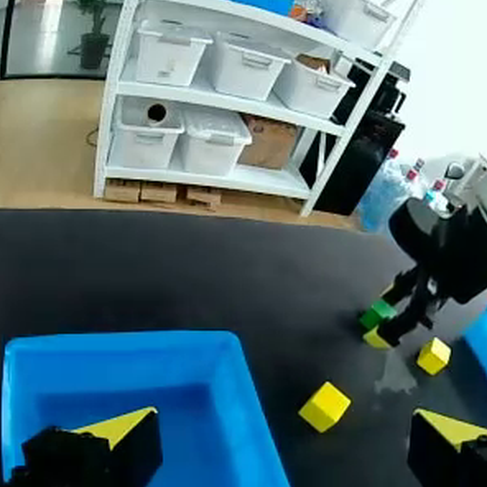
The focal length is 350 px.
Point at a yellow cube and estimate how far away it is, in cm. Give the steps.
Pixel: (328, 403)
Opposite edges: (311, 423), (339, 392)
Size in pixels = √((339 - 311)² + (423 - 392)²) = 42 px
Physical size ≈ 3.7 cm
Distance = focal length · physical size / size in pixels = 350 · 3.7 / 42 = 30.8 cm
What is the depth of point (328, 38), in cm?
114.5
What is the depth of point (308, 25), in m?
1.090
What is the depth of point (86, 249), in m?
0.329
